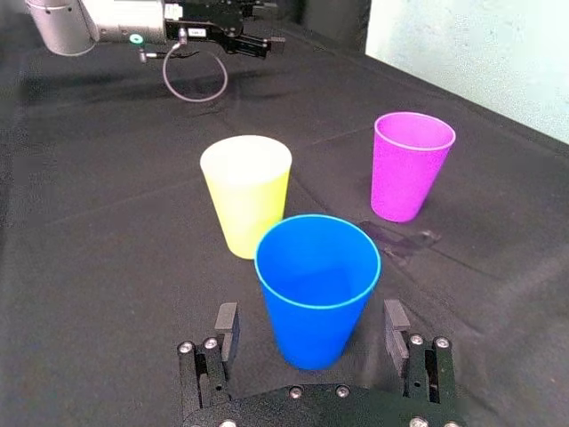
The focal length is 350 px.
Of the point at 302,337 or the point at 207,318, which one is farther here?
the point at 207,318

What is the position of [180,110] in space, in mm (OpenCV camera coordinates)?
(-150, -151, 488)

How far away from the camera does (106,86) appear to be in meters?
0.549

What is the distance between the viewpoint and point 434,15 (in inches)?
32.87

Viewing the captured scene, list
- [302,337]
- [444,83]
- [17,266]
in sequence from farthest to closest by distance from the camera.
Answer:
[444,83], [17,266], [302,337]

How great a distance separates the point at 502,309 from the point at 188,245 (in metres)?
0.247

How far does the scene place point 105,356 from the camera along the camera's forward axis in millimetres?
222

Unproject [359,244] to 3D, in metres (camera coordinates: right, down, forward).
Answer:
(0.040, 0.014, 0.195)

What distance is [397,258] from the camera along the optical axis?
287 mm

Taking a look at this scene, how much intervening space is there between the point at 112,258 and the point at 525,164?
1.440 ft

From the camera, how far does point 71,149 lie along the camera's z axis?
40.8 cm

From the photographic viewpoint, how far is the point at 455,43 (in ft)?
2.643

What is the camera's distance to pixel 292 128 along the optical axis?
17.86 inches

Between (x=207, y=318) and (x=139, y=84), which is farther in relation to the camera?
(x=139, y=84)

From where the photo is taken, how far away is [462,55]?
0.798 m

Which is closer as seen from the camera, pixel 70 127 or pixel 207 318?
pixel 207 318

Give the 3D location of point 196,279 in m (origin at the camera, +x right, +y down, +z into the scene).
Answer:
(-0.071, 0.047, 0.269)

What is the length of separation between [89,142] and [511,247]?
0.465 m

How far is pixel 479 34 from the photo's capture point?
750 mm

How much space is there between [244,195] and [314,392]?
0.444ft

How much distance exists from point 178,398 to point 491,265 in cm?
25.1

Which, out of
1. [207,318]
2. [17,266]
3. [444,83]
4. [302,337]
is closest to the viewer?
[302,337]

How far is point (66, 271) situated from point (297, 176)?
0.226 metres
